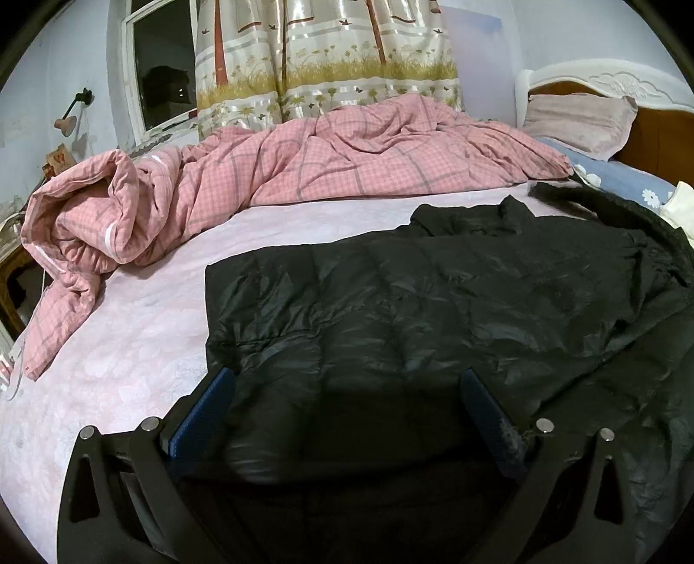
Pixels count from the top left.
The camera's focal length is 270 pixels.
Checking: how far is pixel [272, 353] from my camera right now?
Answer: Roughly 157 mm
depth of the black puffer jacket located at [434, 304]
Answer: Roughly 180 mm
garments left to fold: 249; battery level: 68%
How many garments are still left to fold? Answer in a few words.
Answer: 249 garments
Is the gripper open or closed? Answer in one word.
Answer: Open
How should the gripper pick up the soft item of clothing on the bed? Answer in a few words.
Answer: Pinch a fold and lift gently.
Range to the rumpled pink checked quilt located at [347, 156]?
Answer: Roughly 523 mm
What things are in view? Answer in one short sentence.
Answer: A black padded jacket, a pink checked quilt, a pillow and a patterned curtain are in view around a bed.
